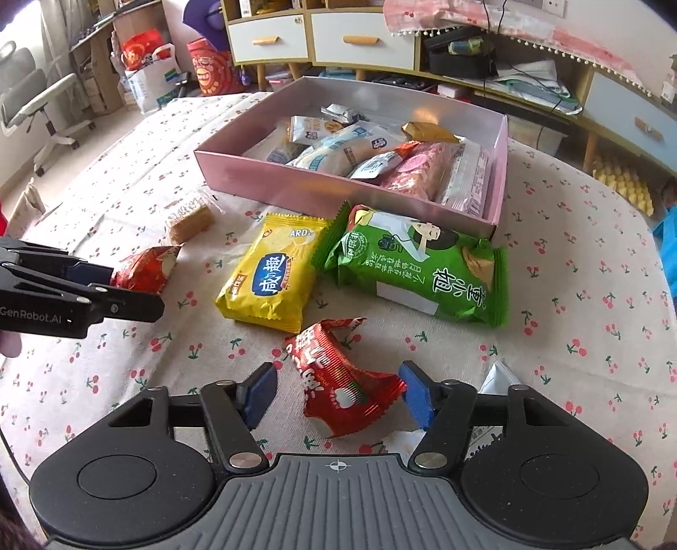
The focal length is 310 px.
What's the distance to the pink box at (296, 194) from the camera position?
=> 0.233 meters
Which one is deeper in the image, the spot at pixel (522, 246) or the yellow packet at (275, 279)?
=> the spot at pixel (522, 246)
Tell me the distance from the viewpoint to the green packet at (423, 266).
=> 0.165 meters
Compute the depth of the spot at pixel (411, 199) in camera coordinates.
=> 0.188 meters
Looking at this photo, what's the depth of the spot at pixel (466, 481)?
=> 0.048 meters
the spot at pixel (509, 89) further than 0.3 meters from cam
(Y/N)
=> Y
